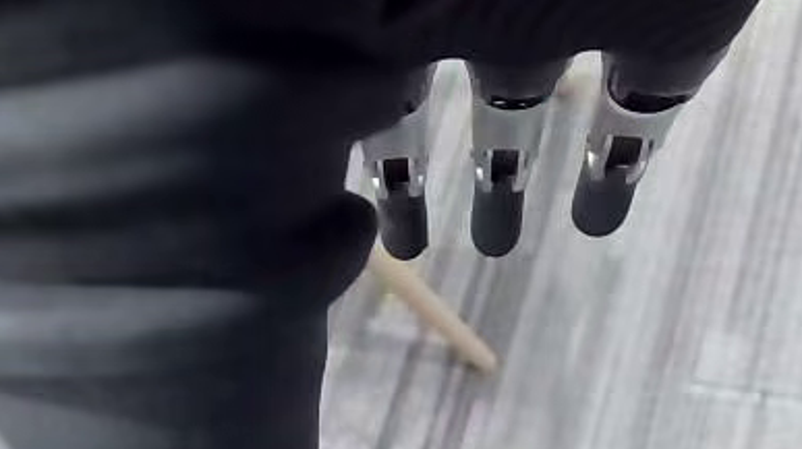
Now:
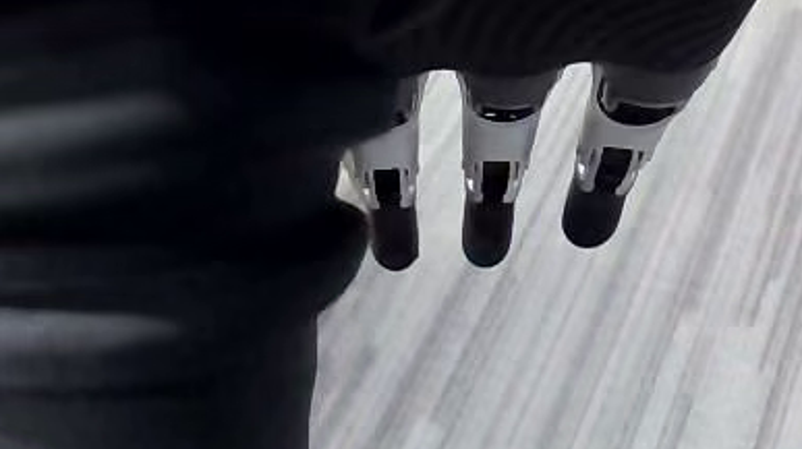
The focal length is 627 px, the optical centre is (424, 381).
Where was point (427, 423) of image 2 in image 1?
[723, 336]
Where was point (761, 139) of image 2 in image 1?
out of view
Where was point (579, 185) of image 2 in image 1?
on the gripper
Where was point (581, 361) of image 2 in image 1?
out of view
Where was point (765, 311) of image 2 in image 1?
out of view
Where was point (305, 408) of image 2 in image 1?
on the gripper
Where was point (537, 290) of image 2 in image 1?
out of view
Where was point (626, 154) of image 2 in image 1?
on the gripper
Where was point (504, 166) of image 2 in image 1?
on the gripper
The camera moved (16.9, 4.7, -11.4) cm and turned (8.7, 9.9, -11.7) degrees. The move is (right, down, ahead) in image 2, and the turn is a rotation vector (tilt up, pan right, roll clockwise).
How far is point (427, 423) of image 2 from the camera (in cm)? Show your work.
Match in image 1: (723, 336)
Lens distortion: small
With the camera's turn undone = (723, 336) rotated by (-8.7, -9.9, 11.7) degrees = (594, 478)
Parallax in x = 594 - 427 = 167 px
Pixels from centre = 594 - 424 = 170 px
Depth = (focal length × move right - pixels from centre × move ahead) / parallax = (627 × 16.9 - 170 × (-11.4)) / 167 = (10596.3 - (-1938)) / 167 = 12534.3 / 167 = 75.1 cm
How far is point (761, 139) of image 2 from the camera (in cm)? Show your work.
Match in image 1: out of view, so can't triangulate
Depth by eye ≈ 83.2 cm
